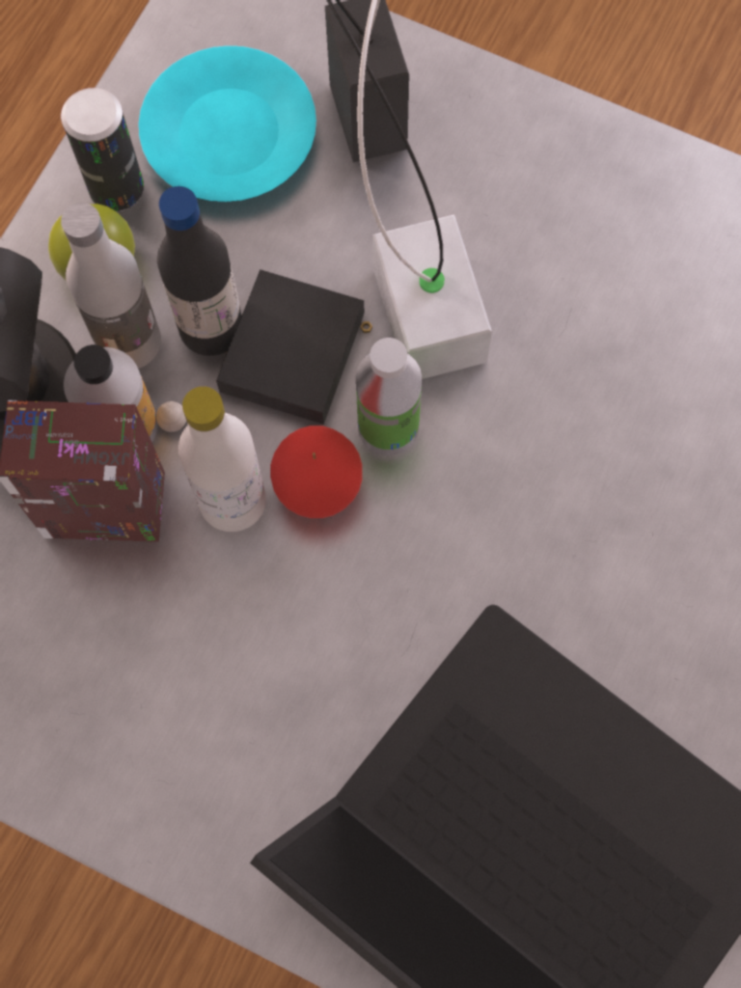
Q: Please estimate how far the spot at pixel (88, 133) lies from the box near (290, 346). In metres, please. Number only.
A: 0.25
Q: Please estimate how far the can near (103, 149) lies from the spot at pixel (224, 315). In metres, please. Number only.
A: 0.18
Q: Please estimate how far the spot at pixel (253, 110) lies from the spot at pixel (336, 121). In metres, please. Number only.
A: 0.08
